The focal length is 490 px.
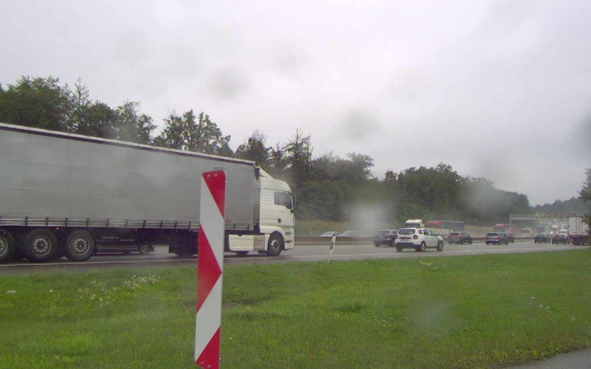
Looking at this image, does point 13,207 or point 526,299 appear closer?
point 526,299

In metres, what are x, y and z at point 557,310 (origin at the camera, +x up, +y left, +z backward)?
(-1.91, -4.02, -8.08)

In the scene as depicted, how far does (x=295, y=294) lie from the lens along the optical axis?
34.1 ft

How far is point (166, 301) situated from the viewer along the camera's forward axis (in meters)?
9.26

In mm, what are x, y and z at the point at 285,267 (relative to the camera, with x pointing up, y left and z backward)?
(-2372, 323, -14427)

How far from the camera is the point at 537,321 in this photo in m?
7.31

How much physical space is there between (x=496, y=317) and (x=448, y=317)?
2.72ft

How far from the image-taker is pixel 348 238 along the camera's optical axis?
52.6m

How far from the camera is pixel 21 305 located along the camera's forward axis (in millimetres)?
7599

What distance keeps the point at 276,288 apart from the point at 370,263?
6616mm

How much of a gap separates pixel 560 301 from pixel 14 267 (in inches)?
449

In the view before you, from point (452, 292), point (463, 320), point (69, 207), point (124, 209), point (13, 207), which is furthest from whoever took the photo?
point (124, 209)

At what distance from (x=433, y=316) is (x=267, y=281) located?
580cm

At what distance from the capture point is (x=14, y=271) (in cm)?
969

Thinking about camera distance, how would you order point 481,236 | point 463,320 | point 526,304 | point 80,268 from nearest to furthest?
point 463,320, point 526,304, point 80,268, point 481,236

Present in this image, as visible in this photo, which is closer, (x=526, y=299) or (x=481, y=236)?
(x=526, y=299)

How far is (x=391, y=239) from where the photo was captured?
108ft

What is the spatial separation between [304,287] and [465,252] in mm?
17079

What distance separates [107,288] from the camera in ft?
30.6

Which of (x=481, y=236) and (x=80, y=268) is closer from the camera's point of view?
(x=80, y=268)

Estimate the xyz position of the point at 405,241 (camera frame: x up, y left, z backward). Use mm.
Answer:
(-3576, -6939, -32566)

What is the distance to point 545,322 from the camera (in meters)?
7.34

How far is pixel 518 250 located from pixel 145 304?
92.1 feet
